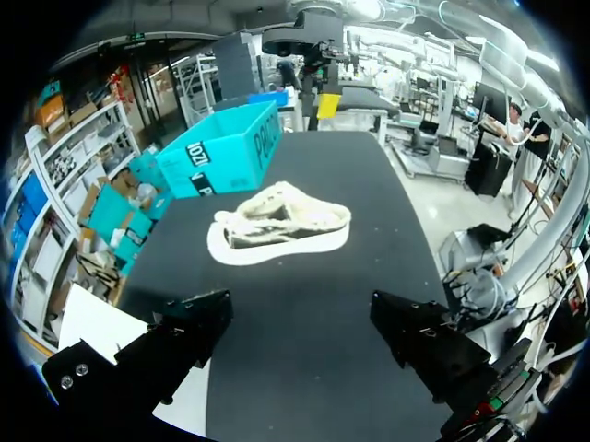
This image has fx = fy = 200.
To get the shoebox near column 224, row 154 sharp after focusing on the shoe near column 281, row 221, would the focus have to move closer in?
no
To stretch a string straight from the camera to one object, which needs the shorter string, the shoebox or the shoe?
the shoe
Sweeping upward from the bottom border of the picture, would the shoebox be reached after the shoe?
yes
